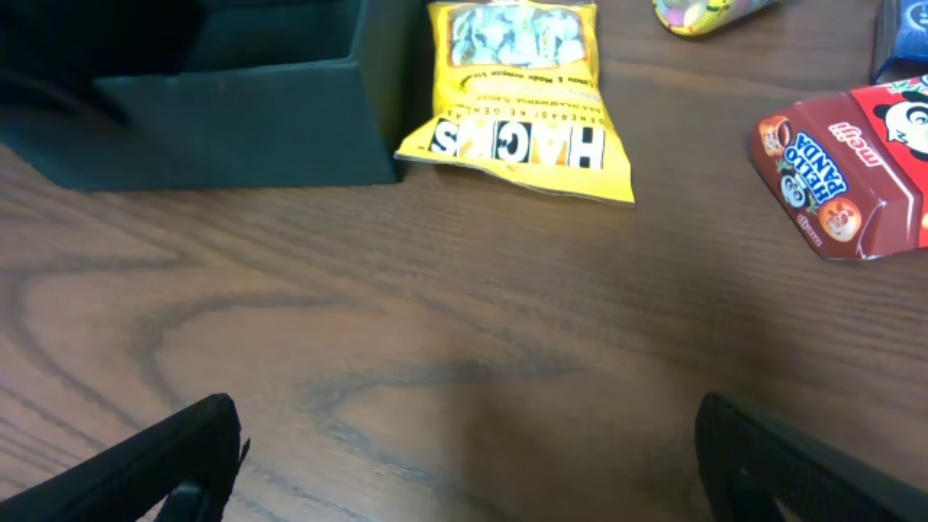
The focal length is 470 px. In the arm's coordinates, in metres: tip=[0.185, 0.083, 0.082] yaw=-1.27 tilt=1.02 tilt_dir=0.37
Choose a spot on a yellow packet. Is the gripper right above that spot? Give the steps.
Yellow packet: pixel (519, 125)
Spot straight below the gripper: (488, 492)
Error right in the image: about 0.021 m
Error up in the image: about 0.158 m
Image right, in the arm's axes = (cos(yaw), sin(yaw)) = (cos(-1.27), sin(-1.27)) = (0.296, -0.955)
Image up, in the arm's axes = (-sin(yaw), cos(yaw)) = (0.955, 0.296)
Move = error right * image right + error up * image up = 0.021 * (0.296, -0.955) + 0.158 * (0.955, 0.296) = (0.157, 0.027) m
New position = tip + move = (0.185, 0.083) + (0.157, 0.027) = (0.342, 0.110) m
Distance to move = sqrt(0.157^2 + 0.027^2) = 0.159 m
Lined up (within 0.02 m)? 0.159 >= 0.02, so no
